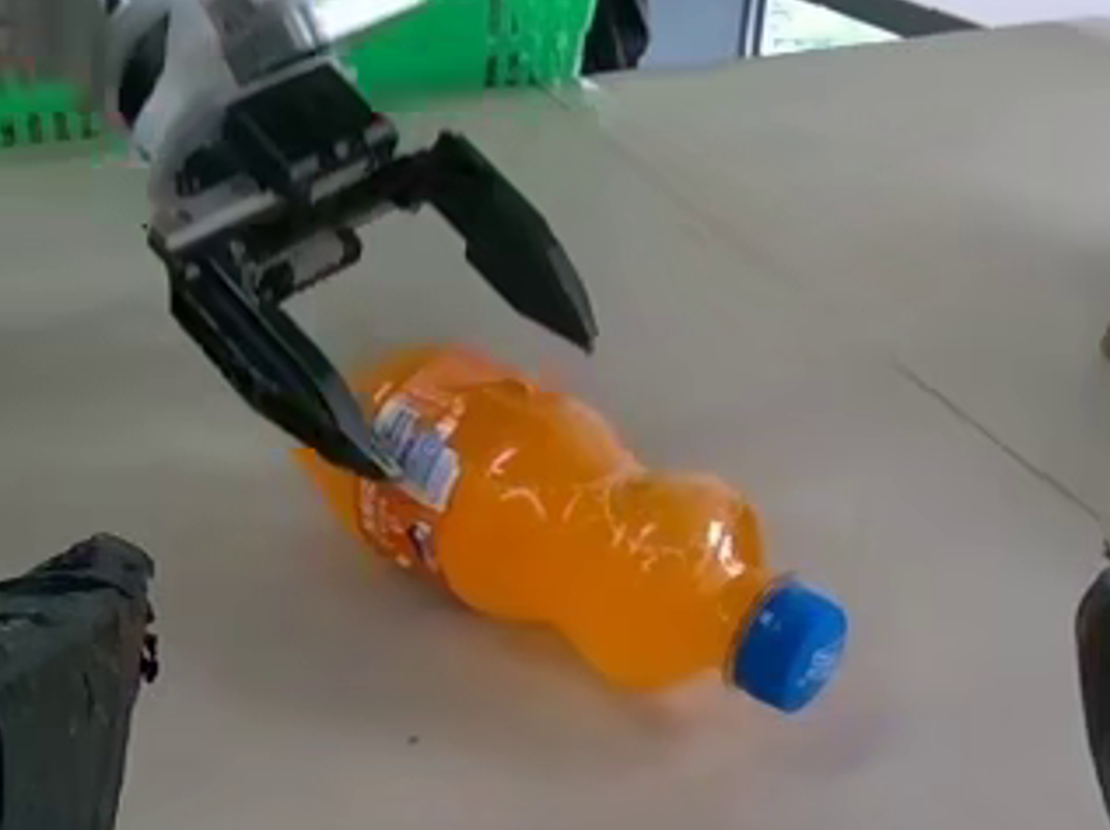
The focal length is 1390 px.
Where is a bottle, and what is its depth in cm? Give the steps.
Position in the image: (519, 502)
Edges: (372, 419), (827, 674)
Apparent size = √((827 - 372)² + (674 - 419)²) = 522 px
Real size ≈ 12.5 cm
Distance from the camera = focal length · real size / apparent size = 1390 · 12.5 / 522 = 33.3 cm
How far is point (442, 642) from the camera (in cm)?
35.2
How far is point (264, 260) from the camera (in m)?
0.35
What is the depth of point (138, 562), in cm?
10.2
